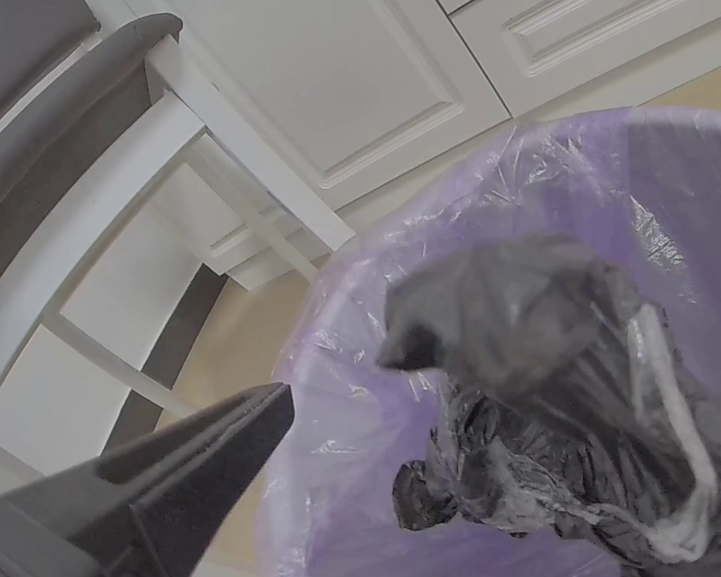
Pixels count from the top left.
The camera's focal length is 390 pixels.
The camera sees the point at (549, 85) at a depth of 0.45 meters.
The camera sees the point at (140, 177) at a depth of 0.27 meters.
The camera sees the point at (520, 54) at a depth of 0.43 meters.
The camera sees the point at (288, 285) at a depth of 0.91 meters.
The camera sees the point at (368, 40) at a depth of 0.47 meters.
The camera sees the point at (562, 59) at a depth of 0.41 meters.
